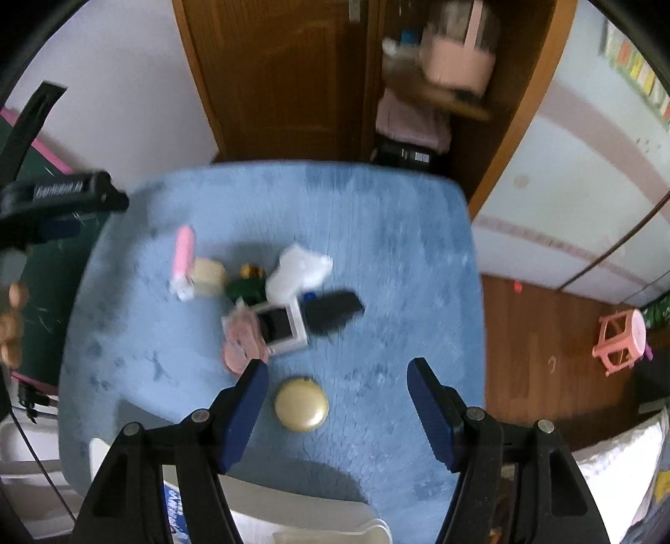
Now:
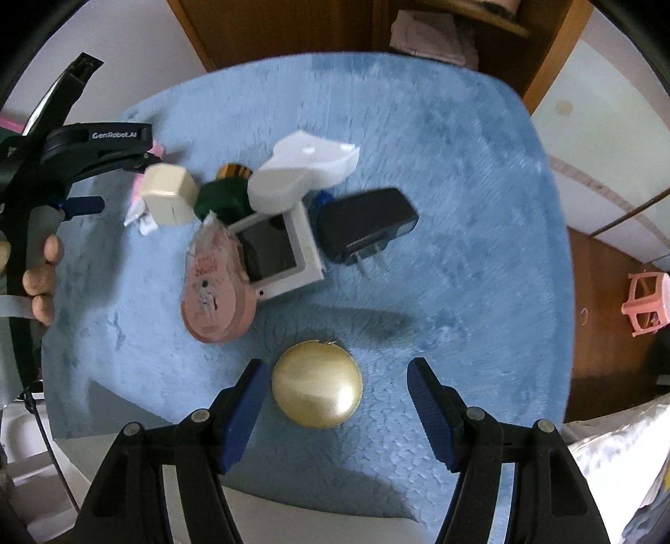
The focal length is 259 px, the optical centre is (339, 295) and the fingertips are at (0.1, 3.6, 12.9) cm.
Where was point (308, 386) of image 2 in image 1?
[295, 405]
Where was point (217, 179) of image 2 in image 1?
[244, 277]
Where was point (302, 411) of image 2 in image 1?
[291, 420]
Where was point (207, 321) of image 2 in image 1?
[240, 365]
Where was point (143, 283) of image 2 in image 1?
[181, 333]
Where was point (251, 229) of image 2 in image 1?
[266, 312]
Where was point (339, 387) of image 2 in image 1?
[314, 407]
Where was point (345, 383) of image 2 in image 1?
[318, 404]
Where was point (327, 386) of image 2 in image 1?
[307, 406]
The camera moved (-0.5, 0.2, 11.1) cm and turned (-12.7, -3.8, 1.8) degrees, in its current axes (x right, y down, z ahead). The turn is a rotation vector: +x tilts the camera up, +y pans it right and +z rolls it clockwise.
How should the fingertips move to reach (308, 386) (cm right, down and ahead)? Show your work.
Same point in image 1: (295, 405)
Lens distortion: too large to triangulate
Depth ≈ 13.7 cm
Right of the camera ≈ -1.7 cm
Down from the camera ≈ 5.1 cm
From the fingertips = (right, down, depth) − fingertips = (-1.7, 5.1, 13.7) − (0.1, 3.6, 12.9) = (-1.8, 1.5, 0.8) cm
Between the fingers? maybe
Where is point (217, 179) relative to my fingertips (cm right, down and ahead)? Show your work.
Same point in image 1: (244, 277)
Lens distortion: too large to triangulate
Depth ≈ 14.5 cm
Right of the camera ≈ -8.0 cm
Down from the camera ≈ -7.6 cm
From the fingertips = (right, down, depth) − fingertips = (-8.0, -7.6, 14.5) − (0.1, 3.6, 12.9) = (-8.1, -11.2, 1.6) cm
Between the fingers? no
